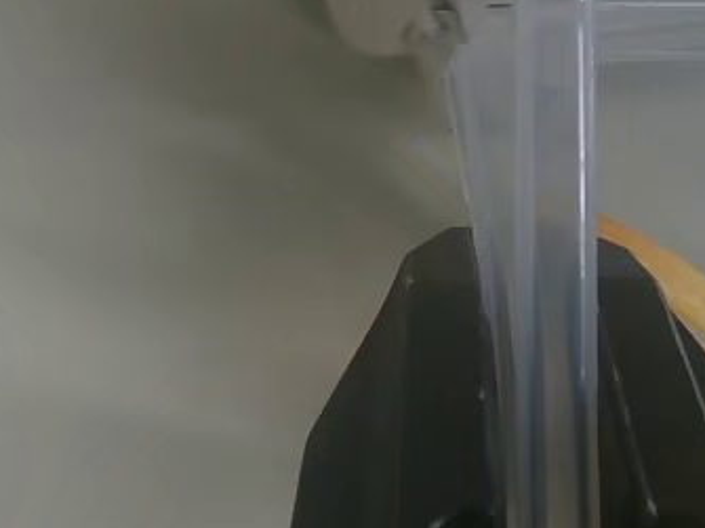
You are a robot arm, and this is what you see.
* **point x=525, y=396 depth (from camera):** 7.1 cm.
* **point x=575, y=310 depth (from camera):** 7.3 cm.
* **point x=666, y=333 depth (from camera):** 7.0 cm.
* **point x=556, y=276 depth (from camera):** 7.4 cm.
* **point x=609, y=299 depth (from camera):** 7.2 cm.
